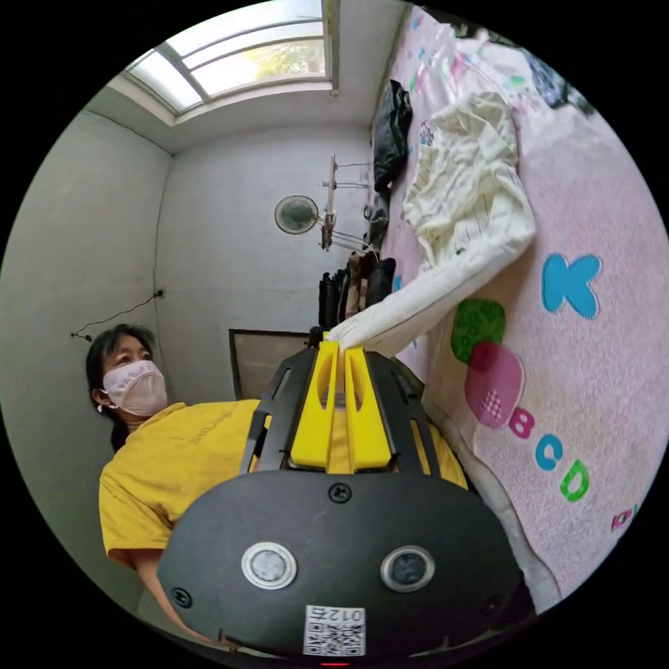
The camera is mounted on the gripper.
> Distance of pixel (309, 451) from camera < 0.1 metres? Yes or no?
Yes.
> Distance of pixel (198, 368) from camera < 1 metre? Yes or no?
No.
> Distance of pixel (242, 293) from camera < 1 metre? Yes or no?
No.
